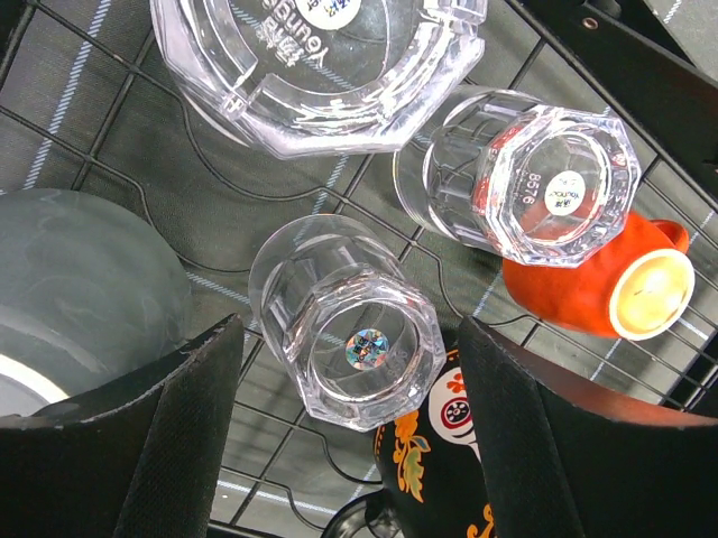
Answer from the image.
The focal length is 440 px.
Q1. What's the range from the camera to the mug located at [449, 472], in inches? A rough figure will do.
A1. Looks like 6 inches.

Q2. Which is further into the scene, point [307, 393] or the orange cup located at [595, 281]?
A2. Probably the orange cup located at [595, 281].

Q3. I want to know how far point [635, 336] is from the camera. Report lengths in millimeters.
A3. The depth is 172 millimeters.

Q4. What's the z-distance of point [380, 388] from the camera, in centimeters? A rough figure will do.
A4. Point [380, 388] sits about 14 centimeters away.

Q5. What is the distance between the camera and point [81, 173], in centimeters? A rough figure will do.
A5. Somewhere near 18 centimeters.

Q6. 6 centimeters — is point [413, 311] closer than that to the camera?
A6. No

